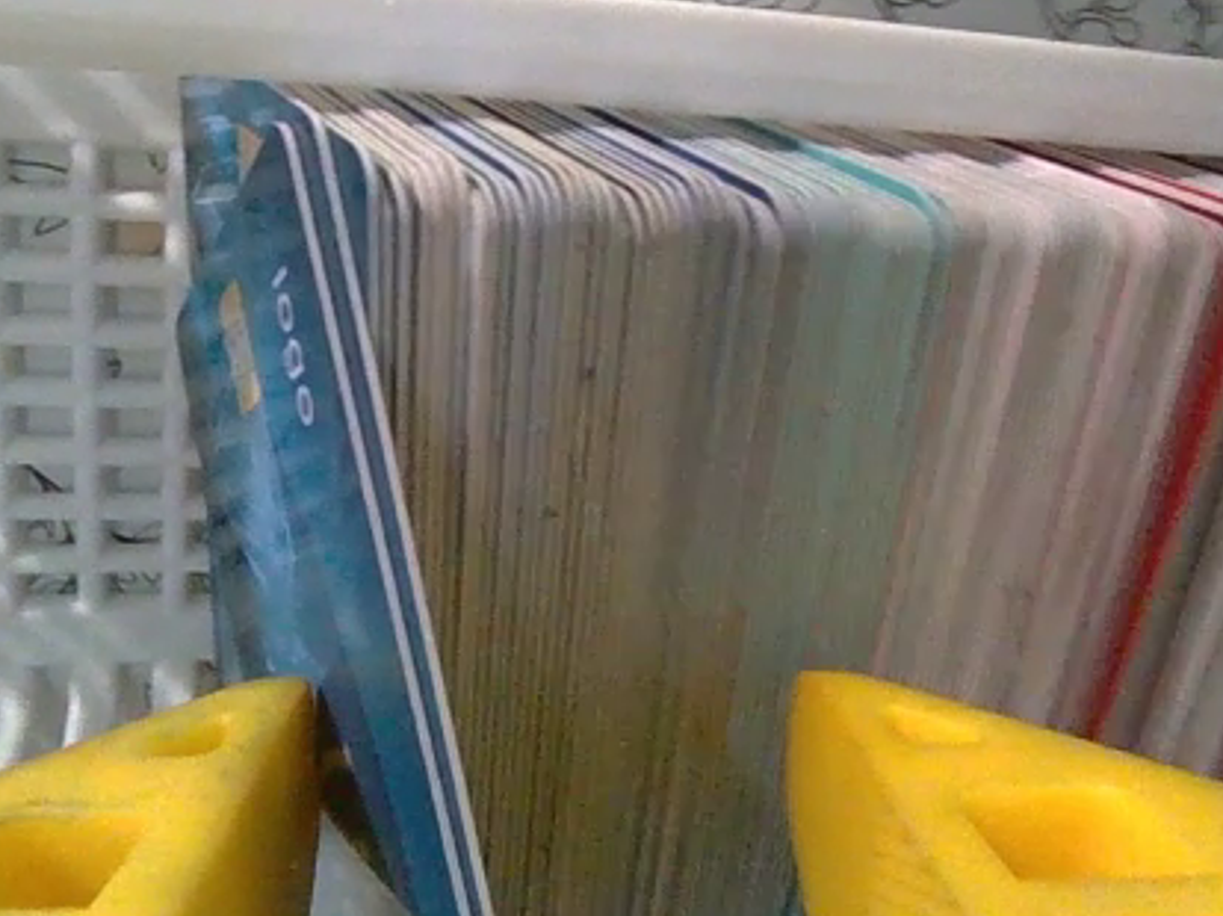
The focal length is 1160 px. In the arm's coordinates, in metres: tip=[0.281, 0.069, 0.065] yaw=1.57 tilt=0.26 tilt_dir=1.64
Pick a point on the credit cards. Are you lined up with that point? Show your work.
Credit cards: at (834, 441)
Where the gripper would land: (560, 731)
Offset right in the picture: about 0.020 m
Offset up in the picture: about 0.026 m
Picture right, in the arm's axes = (cos(yaw), sin(yaw)) = (cos(1.57), sin(1.57)) = (0.001, 1.000)
Picture up, in the arm's axes = (-sin(yaw), cos(yaw)) = (-1.000, 0.001)
Move = offset right * picture right + offset up * picture up = 0.020 * (0.001, 1.000) + 0.026 * (-1.000, 0.001) = (-0.026, 0.020) m
Target = tip + move = (0.281, 0.069) + (-0.026, 0.020) = (0.255, 0.089) m
Distance to move = sqrt((-0.026)^2 + 0.020^2) = 0.033 m
Lined up (within 0.02 m)? 0.033 >= 0.02, so no
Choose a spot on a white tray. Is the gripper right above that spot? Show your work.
White tray: at (480, 28)
Where the gripper would land: (560, 731)
Offset right in the picture: about -0.001 m
Offset up in the picture: about 0.054 m
Picture right, in the arm's axes = (cos(yaw), sin(yaw)) = (cos(1.57), sin(1.57)) = (0.001, 1.000)
Picture up, in the arm's axes = (-sin(yaw), cos(yaw)) = (-1.000, 0.001)
Move = offset right * picture right + offset up * picture up = -0.001 * (0.001, 1.000) + 0.054 * (-1.000, 0.001) = (-0.054, -0.001) m
Target = tip + move = (0.281, 0.069) + (-0.054, -0.001) = (0.227, 0.068) m
Distance to move = sqrt((-0.054)^2 + (-0.001)^2) = 0.054 m
Lined up (within 0.02 m)? 0.054 >= 0.02, so no
